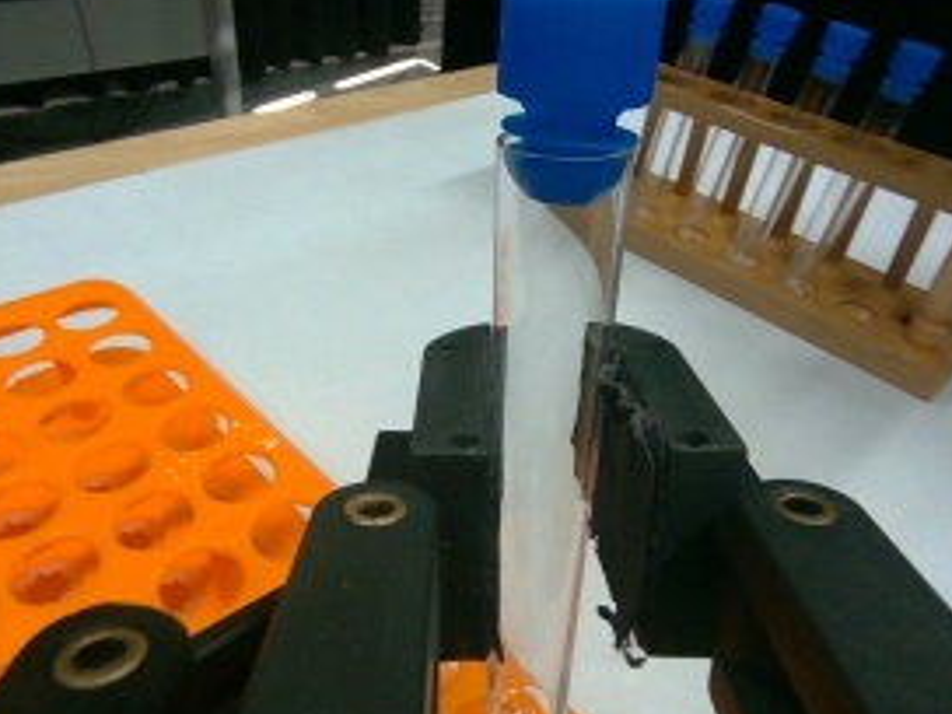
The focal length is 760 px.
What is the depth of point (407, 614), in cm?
5.8
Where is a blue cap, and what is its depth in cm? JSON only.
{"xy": [918, 57], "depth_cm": 29.2}
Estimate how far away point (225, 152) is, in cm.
50.3
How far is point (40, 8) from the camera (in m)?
1.481
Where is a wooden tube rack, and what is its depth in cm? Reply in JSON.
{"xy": [901, 330], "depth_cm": 33.9}
